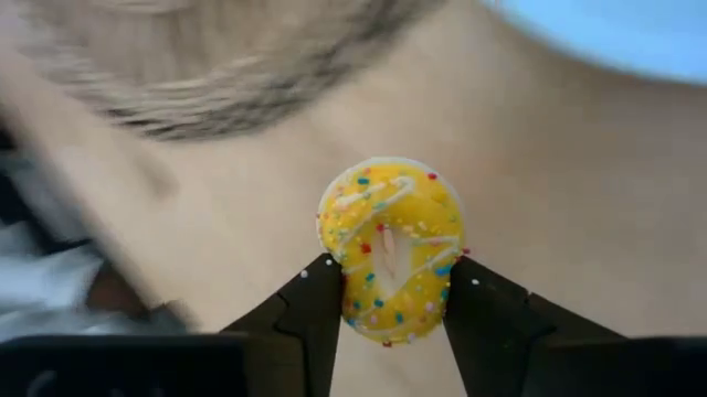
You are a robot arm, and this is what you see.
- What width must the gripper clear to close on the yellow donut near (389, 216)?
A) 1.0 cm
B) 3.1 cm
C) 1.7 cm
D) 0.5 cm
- B
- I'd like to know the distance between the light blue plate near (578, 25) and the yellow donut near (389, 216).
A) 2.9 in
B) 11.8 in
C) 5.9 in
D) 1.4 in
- A
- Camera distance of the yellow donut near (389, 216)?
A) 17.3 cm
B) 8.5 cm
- B
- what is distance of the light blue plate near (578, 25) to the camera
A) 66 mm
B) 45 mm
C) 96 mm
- C
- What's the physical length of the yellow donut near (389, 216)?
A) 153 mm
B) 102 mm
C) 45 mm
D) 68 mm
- C
